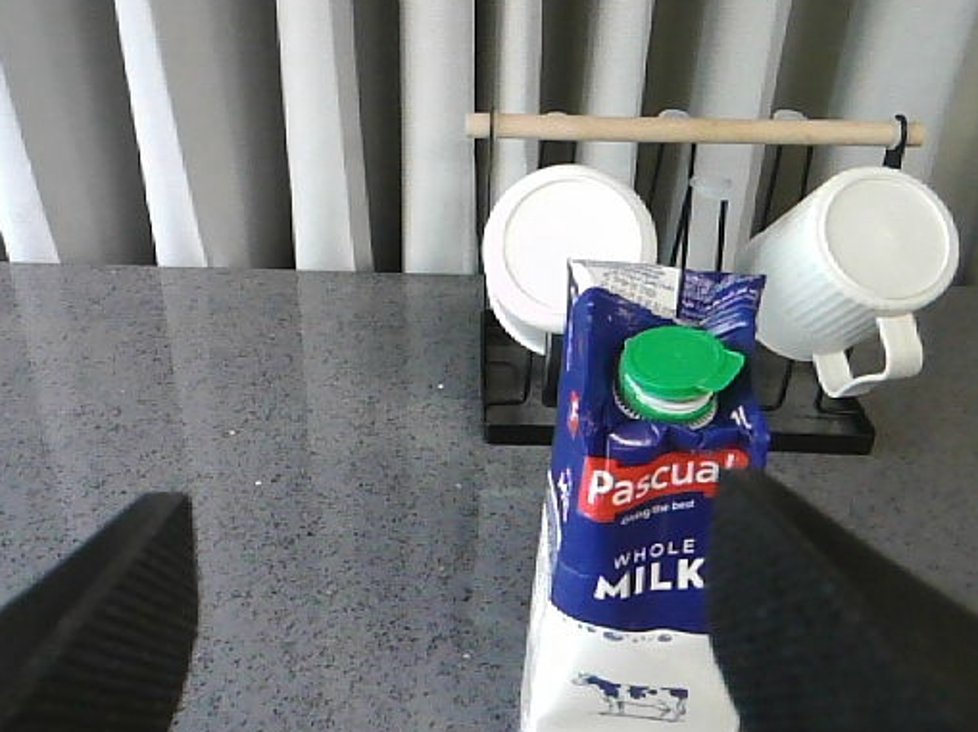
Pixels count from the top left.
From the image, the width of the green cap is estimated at 3.0 cm.
